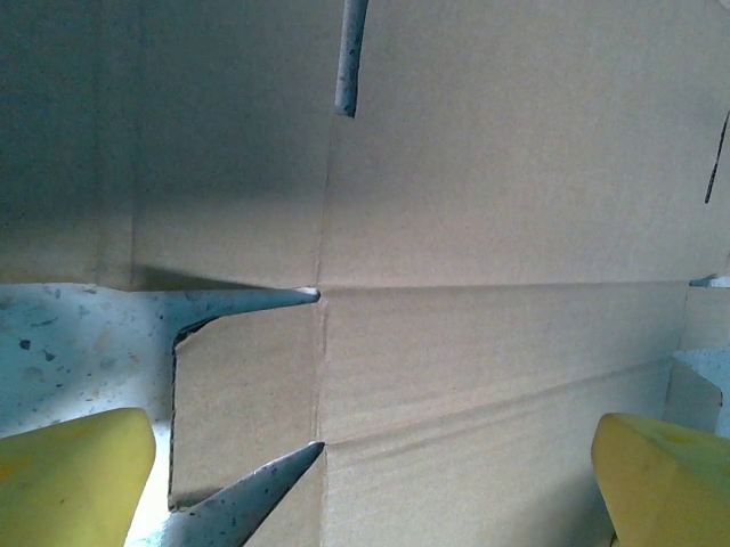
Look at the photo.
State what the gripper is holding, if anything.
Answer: Nothing visible between its fingers
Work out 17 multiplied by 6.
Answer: 102
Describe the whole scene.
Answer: A large piece of brown cardboard with creases, slots and cut flaps lies unfolded over a pale, speckled surface. Two yellow gripper fingers reach in from the lower left and lower right corners. Shadow darkens the upper left part of the cardboard.
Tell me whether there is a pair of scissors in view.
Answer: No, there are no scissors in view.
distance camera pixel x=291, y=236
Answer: 127 mm
